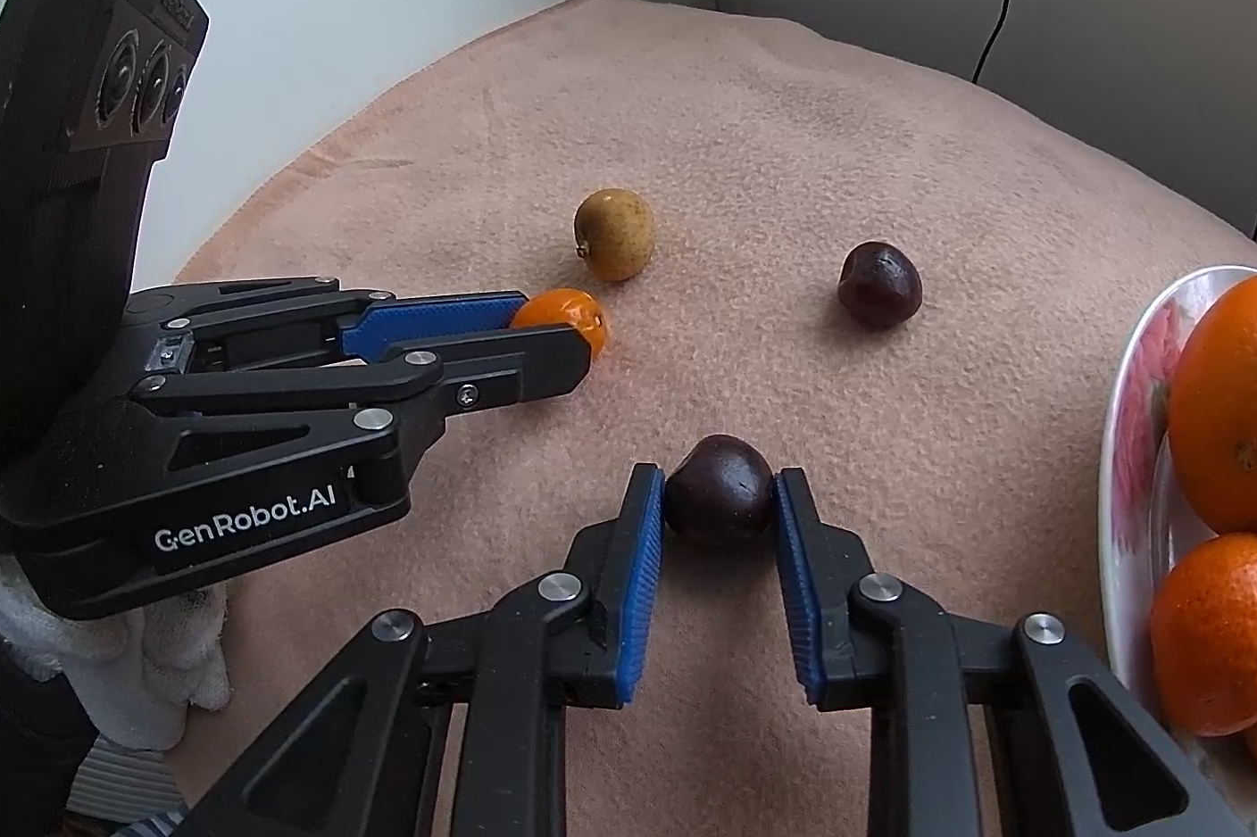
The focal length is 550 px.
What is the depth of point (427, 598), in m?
0.116
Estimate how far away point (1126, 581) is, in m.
0.078
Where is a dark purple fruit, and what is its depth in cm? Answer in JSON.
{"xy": [878, 285], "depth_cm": 14.5}
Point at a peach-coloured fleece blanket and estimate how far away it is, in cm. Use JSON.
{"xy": [775, 145], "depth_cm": 20.9}
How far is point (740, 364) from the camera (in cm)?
15.2
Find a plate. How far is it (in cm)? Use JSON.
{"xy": [1152, 527], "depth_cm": 9.2}
